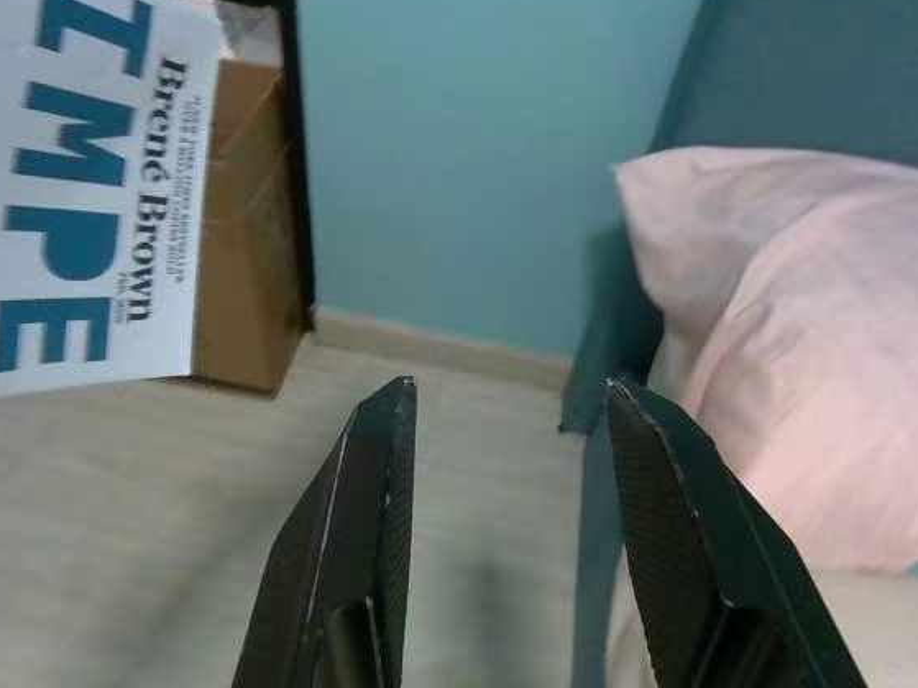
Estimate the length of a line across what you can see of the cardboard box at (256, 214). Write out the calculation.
Actual span ≈ 42.6 cm
Edges: (245, 388), (266, 65)
Span in the image = √((266 - 245)² + (388 - 65)²) = 324 px
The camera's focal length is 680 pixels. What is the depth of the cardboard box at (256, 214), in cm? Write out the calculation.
Distance = focal length × actual span / span in the image = 680 × 42.6 / 324 = 89.4 cm
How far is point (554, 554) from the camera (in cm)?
85.1
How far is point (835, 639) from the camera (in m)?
0.067
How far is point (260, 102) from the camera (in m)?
0.750
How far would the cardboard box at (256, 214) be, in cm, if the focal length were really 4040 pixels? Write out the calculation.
Distance = focal length × actual span / span in the image = 4040 × 42.6 / 324 = 531.2 cm
